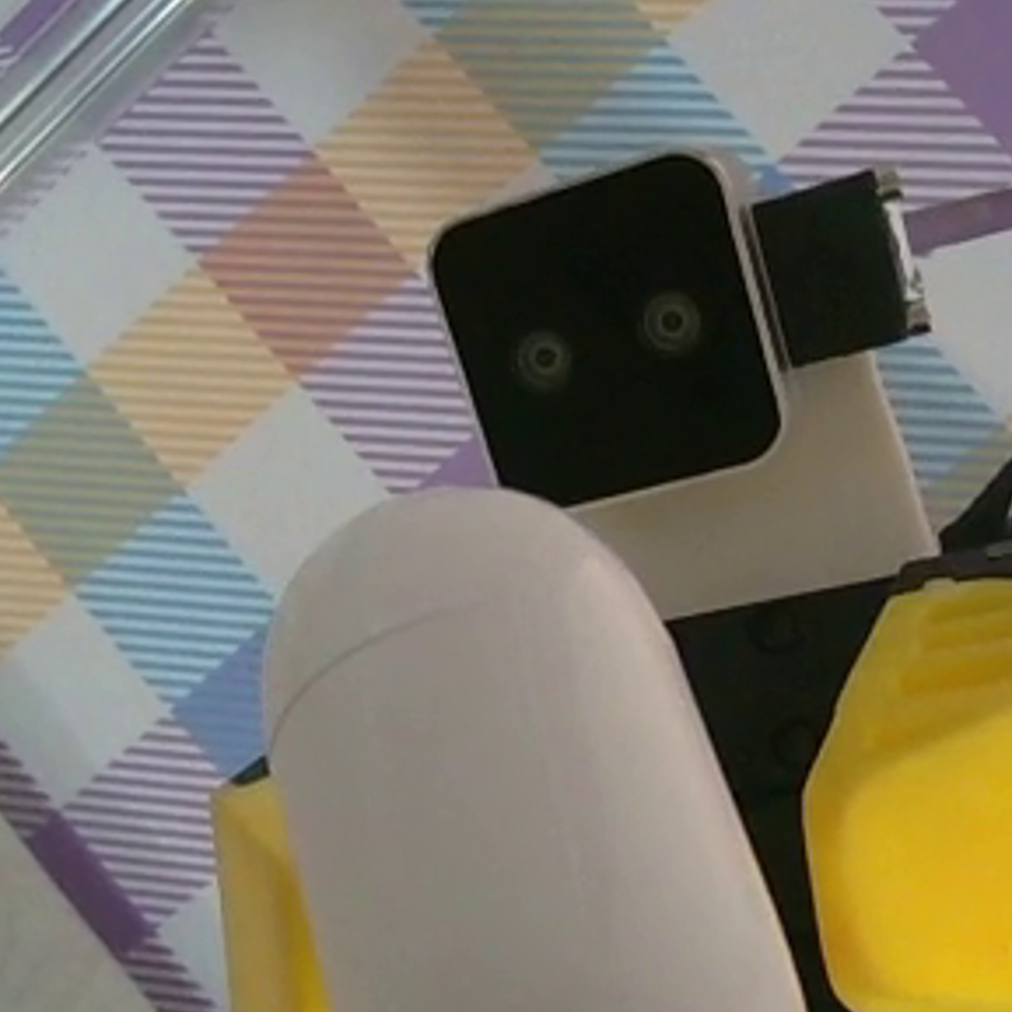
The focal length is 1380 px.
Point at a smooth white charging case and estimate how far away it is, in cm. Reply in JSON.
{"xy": [527, 919], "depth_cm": 6.2}
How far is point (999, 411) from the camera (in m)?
0.693
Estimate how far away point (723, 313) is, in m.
0.179
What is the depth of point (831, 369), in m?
0.183
